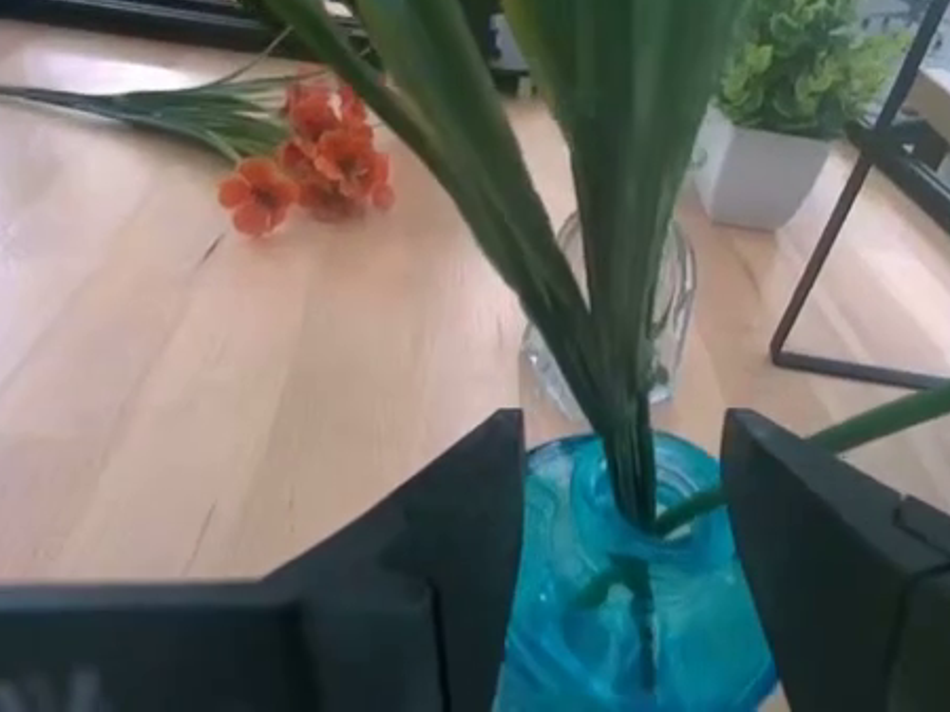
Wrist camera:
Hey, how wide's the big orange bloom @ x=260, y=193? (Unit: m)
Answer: 0.03 m
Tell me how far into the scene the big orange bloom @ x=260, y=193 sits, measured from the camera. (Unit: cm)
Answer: 33 cm
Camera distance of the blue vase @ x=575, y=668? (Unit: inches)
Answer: 5 in
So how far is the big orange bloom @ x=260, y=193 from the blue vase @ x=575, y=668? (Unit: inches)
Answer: 11 in
